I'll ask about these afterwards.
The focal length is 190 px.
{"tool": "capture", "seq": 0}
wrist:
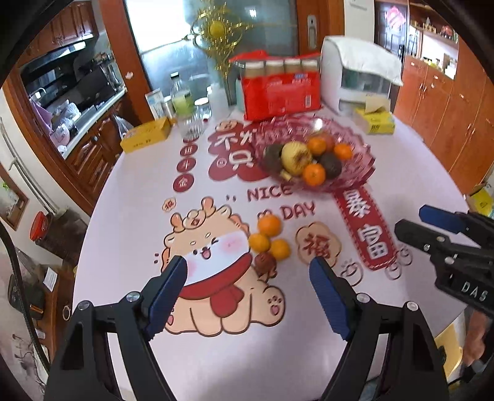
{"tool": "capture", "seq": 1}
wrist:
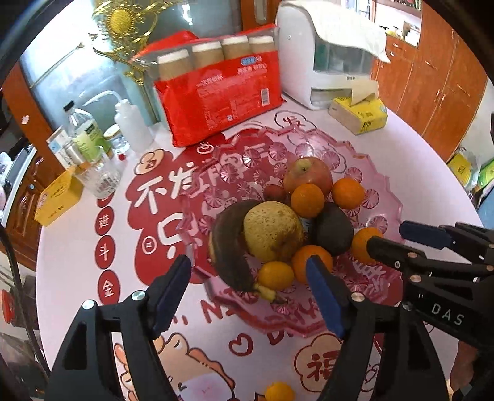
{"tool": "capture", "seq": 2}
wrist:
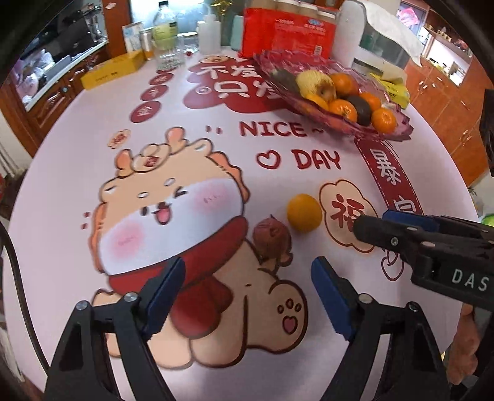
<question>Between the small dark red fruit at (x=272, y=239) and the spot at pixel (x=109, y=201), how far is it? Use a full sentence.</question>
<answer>The spot at pixel (x=109, y=201) and the small dark red fruit at (x=272, y=239) are 17.7 centimeters apart.</answer>
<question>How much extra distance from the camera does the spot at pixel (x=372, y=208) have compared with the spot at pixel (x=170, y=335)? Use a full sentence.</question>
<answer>From the camera, the spot at pixel (x=372, y=208) is more distant than the spot at pixel (x=170, y=335) by 7.2 centimeters.</answer>
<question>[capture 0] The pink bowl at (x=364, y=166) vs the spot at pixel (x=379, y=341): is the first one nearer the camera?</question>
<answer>no</answer>
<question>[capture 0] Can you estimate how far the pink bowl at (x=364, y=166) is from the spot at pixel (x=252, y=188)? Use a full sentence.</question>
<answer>The estimated distance from the pink bowl at (x=364, y=166) to the spot at pixel (x=252, y=188) is 24.7 centimeters.</answer>
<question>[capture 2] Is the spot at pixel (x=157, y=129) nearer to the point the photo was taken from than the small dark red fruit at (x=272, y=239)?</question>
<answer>no</answer>
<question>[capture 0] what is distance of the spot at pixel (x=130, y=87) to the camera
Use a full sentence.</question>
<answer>From where the picture was taken, the spot at pixel (x=130, y=87) is about 52.9 centimeters away.</answer>
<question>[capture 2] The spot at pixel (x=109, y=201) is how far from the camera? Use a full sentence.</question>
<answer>The spot at pixel (x=109, y=201) sits 17.2 centimeters from the camera.</answer>
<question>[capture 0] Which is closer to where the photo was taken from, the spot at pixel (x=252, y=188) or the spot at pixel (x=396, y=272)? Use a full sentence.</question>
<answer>In the depth comparison of the spot at pixel (x=252, y=188) and the spot at pixel (x=396, y=272), the closer one is the spot at pixel (x=396, y=272).</answer>
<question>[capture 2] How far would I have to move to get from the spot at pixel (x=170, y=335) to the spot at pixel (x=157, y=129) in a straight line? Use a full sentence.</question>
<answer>A string stretched from the spot at pixel (x=170, y=335) to the spot at pixel (x=157, y=129) would measure 24.6 centimeters.</answer>
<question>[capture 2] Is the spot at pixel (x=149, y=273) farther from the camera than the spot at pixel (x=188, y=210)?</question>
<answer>no</answer>
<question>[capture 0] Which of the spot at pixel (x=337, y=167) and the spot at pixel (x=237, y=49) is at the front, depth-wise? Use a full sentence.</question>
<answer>Measured from the camera, the closer of the spot at pixel (x=337, y=167) and the spot at pixel (x=237, y=49) is the spot at pixel (x=337, y=167).</answer>
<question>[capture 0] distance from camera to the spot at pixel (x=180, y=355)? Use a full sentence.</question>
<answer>Along the camera's viewing axis, the spot at pixel (x=180, y=355) is 22.2 centimeters out.</answer>
